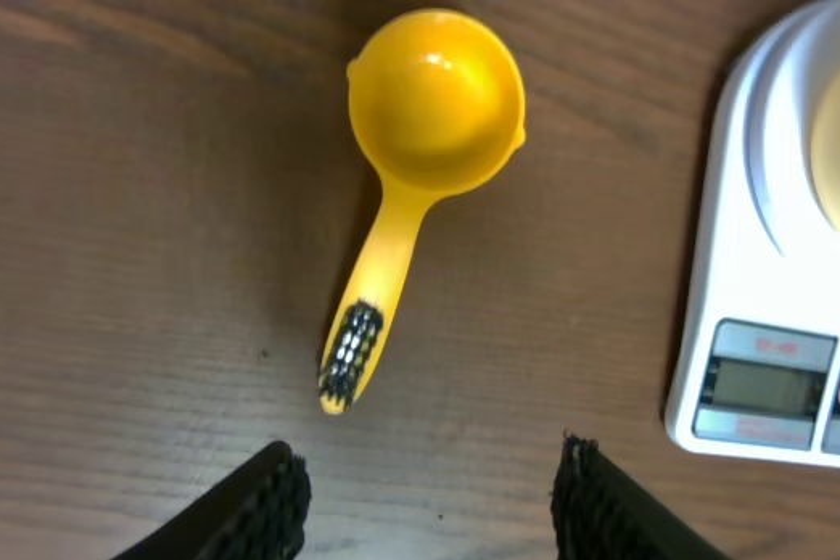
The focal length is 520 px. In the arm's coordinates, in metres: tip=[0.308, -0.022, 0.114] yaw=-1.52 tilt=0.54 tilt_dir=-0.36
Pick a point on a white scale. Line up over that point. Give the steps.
White scale: at (808, 387)
Where the gripper would land: (364, 385)
Offset right in the picture ≈ 0.204 m
Offset up in the picture ≈ -0.003 m
Picture right, in the arm's axes = (cos(yaw), sin(yaw)) = (cos(-1.52), sin(-1.52)) = (0.051, -0.999)
Picture up, in the arm's axes = (-sin(yaw), cos(yaw)) = (0.999, 0.051)
Move = offset right × picture right + offset up × picture up = 0.204 × (0.051, -0.999) + (-0.003) × (0.999, 0.051) = (0.007, -0.204) m
Target = tip + move = (0.308, -0.022) + (0.007, -0.204) = (0.315, -0.226) m
Distance to move = √(0.007² + (-0.204)²) = 0.204 m
Lined up before moving (within 0.02 m)? 0.204 ≥ 0.02, so no
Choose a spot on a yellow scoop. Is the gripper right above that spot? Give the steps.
Yellow scoop: at (436, 89)
Where the gripper would land: (364, 385)
Offset right in the picture ≈ 0.026 m
Offset up in the picture ≈ 0.119 m
Picture right, in the arm's axes = (cos(yaw), sin(yaw)) = (cos(-1.52), sin(-1.52)) = (0.051, -0.999)
Picture up, in the arm's axes = (-sin(yaw), cos(yaw)) = (0.999, 0.051)
Move = offset right × picture right + offset up × picture up = 0.026 × (0.051, -0.999) + 0.119 × (0.999, 0.051) = (0.120, -0.020) m
Target = tip + move = (0.308, -0.022) + (0.120, -0.020) = (0.428, -0.042) m
Distance to move = √(0.120² + (-0.020)²) = 0.122 m
Lined up (within 0.02 m)? 0.122 ≥ 0.02, so no
